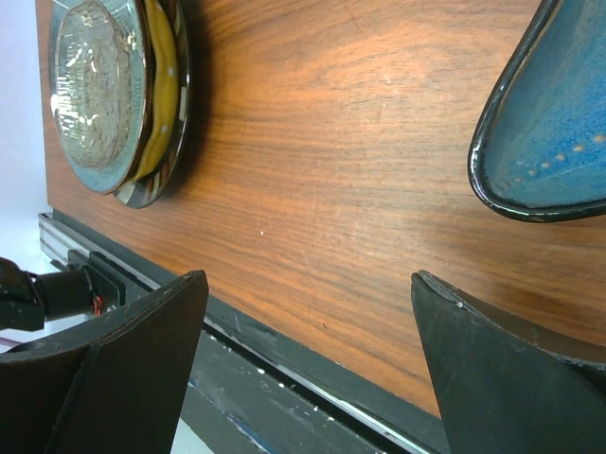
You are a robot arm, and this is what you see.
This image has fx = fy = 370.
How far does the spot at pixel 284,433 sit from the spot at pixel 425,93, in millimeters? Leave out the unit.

252

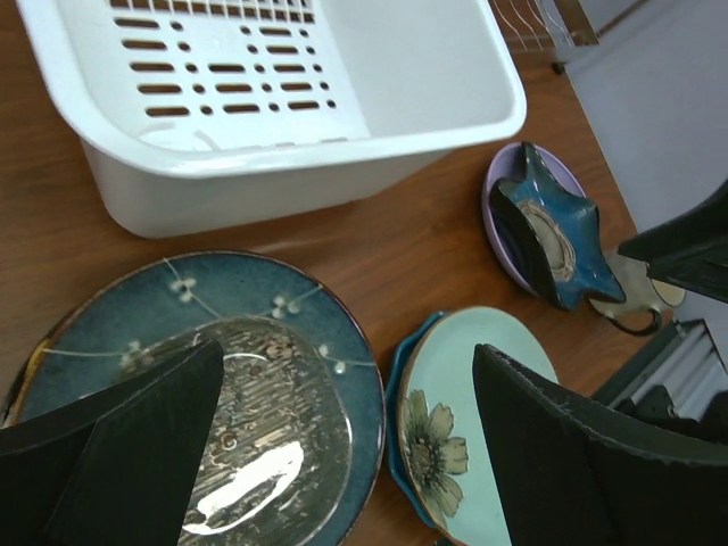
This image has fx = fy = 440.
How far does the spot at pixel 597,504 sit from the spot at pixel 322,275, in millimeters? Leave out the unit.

325

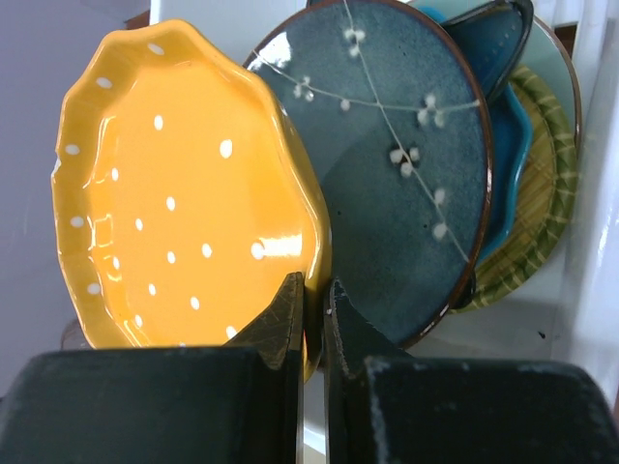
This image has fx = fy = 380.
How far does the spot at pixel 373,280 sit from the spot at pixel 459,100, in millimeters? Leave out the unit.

100

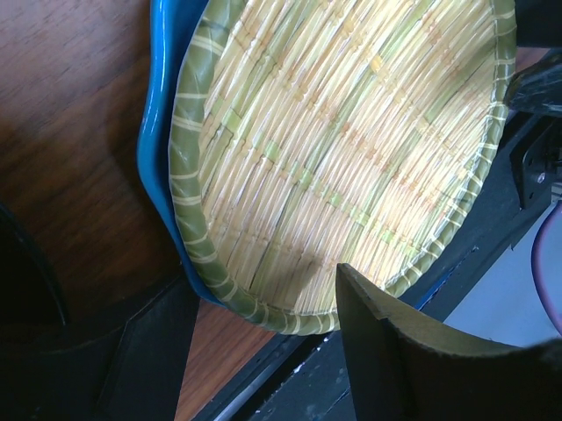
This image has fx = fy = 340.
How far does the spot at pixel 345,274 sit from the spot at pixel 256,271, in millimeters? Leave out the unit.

35

